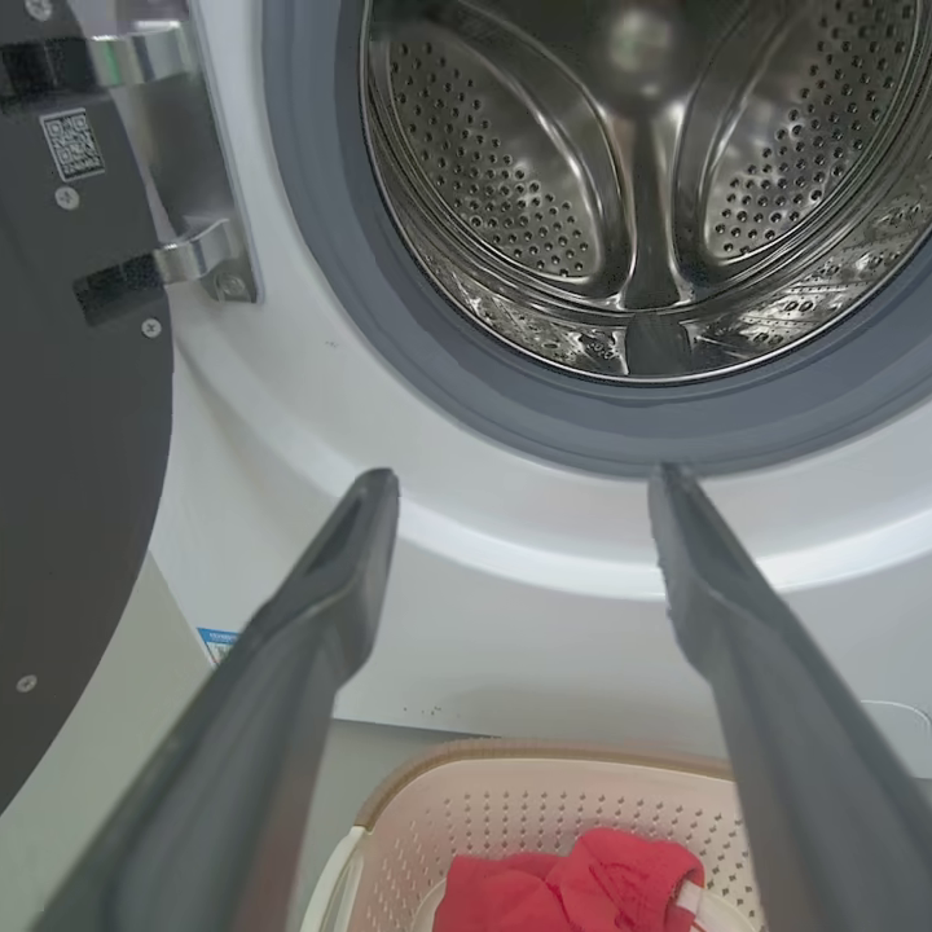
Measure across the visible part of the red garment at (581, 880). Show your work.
Physical size ≈ 17.6 cm
Edge pixels: (447, 880), (703, 880)
Size in pixels = 703 − 447 = 256 px
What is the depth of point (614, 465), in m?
0.359
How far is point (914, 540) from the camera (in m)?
0.350
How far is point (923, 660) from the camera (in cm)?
40.9
